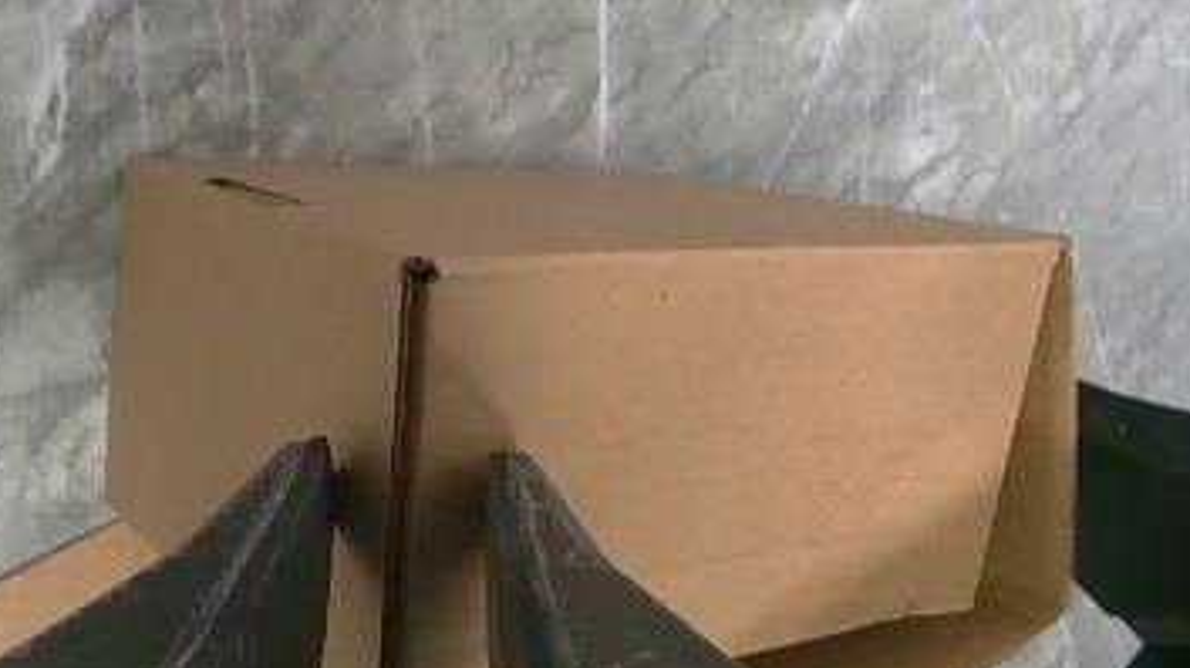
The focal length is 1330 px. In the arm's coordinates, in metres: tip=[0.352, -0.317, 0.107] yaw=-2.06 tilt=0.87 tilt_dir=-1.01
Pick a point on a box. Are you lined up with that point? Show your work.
Box: at (804, 403)
Spot straight below the gripper: (405, 475)
Gap right in the image ≈ 0.057 m
Gap up in the image ≈ 0.004 m
Image right, in the arm's axes = (cos(yaw), sin(yaw)) = (cos(-2.06), sin(-2.06)) = (-0.470, -0.883)
Image up, in the arm's axes = (-sin(yaw), cos(yaw)) = (0.883, -0.470)
Move = gap right * image right + gap up * image up = 0.057 * (-0.470, -0.883) + 0.004 * (0.883, -0.470) = (-0.023, -0.052) m
Target = tip + move = (0.352, -0.317) + (-0.023, -0.052) = (0.329, -0.369) m
Length of the move = sqrt((-0.023)^2 + (-0.052)^2) = 0.057 m
Lined up (within 0.02 m)? 0.057 >= 0.02, so no
